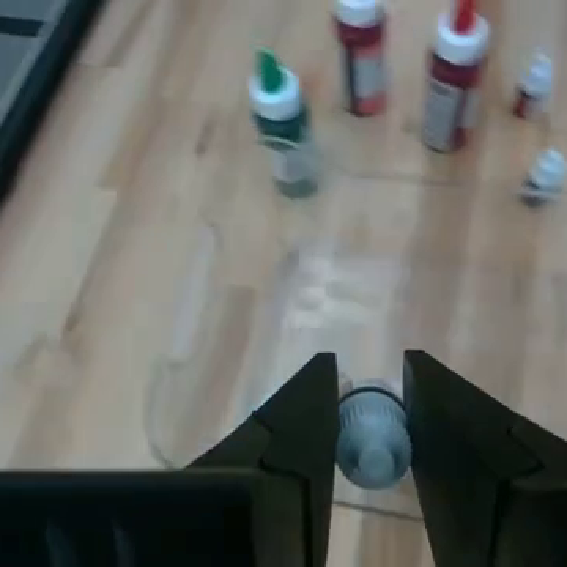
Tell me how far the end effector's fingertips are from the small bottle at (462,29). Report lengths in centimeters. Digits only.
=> 25.2
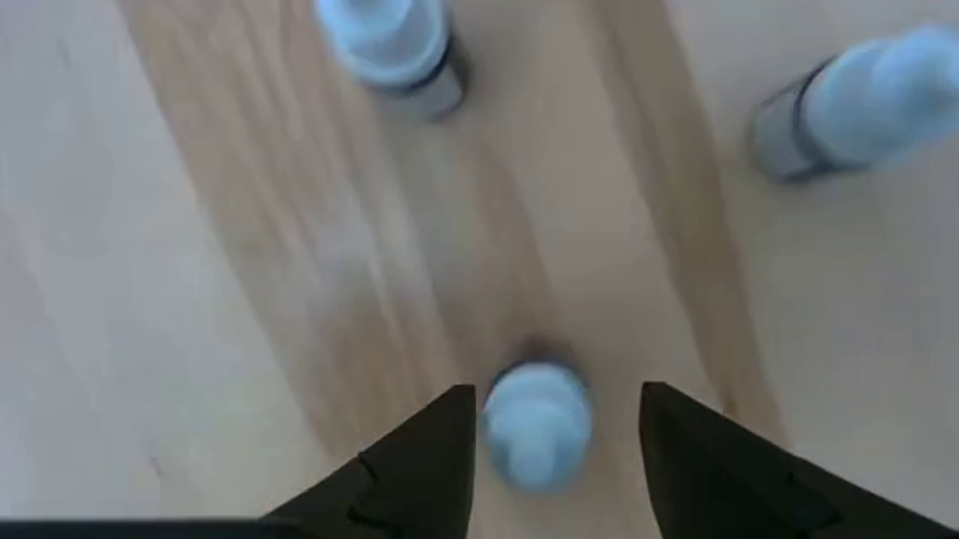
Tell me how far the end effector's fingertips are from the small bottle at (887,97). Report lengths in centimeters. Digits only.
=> 7.0
